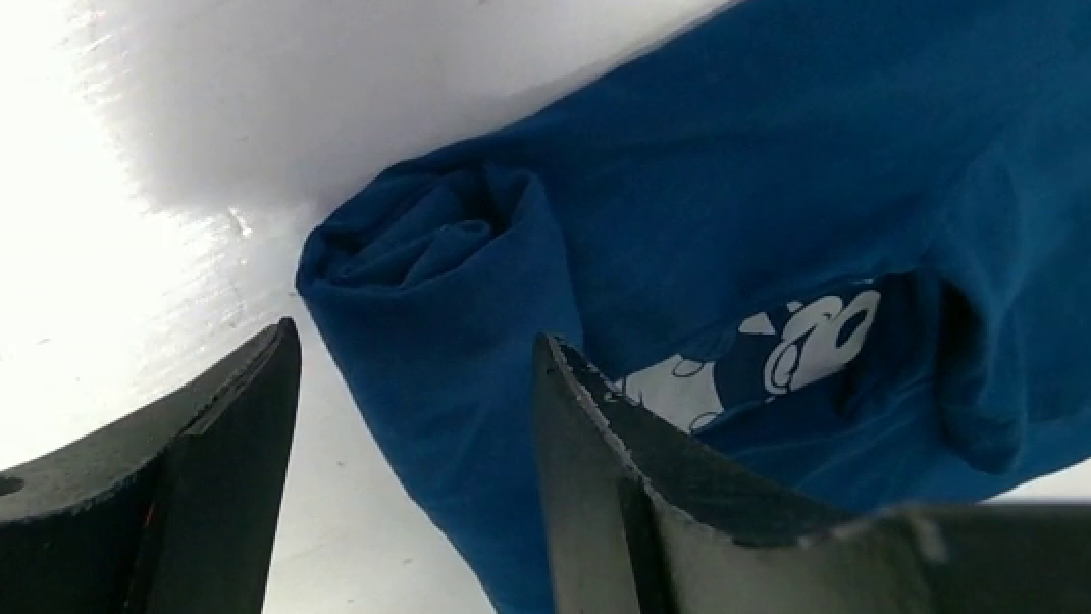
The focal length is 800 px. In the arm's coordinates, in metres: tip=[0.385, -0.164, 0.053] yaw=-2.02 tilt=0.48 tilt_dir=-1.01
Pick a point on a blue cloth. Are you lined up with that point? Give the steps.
Blue cloth: at (877, 133)
Going straight down, the gripper lands at: (397, 306)
Offset right in the picture ≈ 0.123 m
Offset up in the picture ≈ 0.021 m
Picture right, in the arm's axes = (cos(yaw), sin(yaw)) = (cos(-2.02), sin(-2.02)) = (-0.434, -0.901)
Picture up, in the arm's axes = (-sin(yaw), cos(yaw)) = (0.901, -0.434)
Move = offset right · picture right + offset up · picture up = 0.123 · (-0.434, -0.901) + 0.021 · (0.901, -0.434) = (-0.034, -0.120) m
Goal = tip + move = (0.385, -0.164) + (-0.034, -0.120) = (0.351, -0.284) m
Distance to move = √((-0.034)² + (-0.120)²) = 0.125 m
Lined up (within 0.02 m)? 0.125 ≥ 0.02, so no
